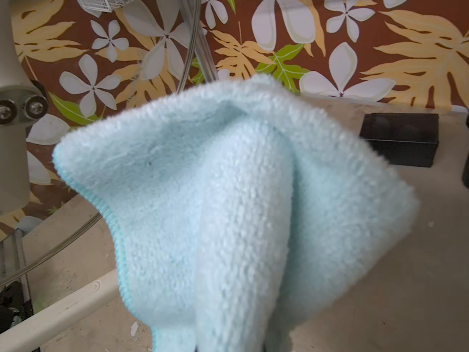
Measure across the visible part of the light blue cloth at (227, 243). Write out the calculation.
Real size ≈ 10.0 cm
Edges: (119, 285), (398, 178)
Size in the image = √((398 - 119)² + (285 - 178)²) = 299 px
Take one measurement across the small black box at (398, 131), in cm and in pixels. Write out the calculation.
Real size ≈ 8.0 cm
Edges: (398, 164), (399, 113)
Size in the image = √((399 - 398)² + (164 - 113)²) = 51 px
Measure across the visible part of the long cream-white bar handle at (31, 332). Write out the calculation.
Real size ≈ 3.2 cm
Edges: (24, 320), (39, 345)
Size in the image = √((39 - 24)² + (345 - 320)²) = 29 px
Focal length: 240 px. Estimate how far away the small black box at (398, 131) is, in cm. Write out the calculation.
Distance = focal length × real size / size in the image = 240 × 8.0 / 51 = 37.6 cm
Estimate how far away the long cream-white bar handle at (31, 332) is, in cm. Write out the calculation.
Distance = focal length × real size / size in the image = 240 × 3.2 / 29 = 26.5 cm
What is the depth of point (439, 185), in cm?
34.6
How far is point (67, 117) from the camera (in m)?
0.650
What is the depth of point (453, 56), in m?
0.411
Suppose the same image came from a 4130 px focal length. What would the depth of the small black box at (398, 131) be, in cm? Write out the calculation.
Distance = focal length × real size / size in the image = 4130 × 8.0 / 51 = 647.8 cm
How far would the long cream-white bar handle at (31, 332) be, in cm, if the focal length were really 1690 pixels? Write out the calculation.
Distance = focal length × real size / size in the image = 1690 × 3.2 / 29 = 186.5 cm
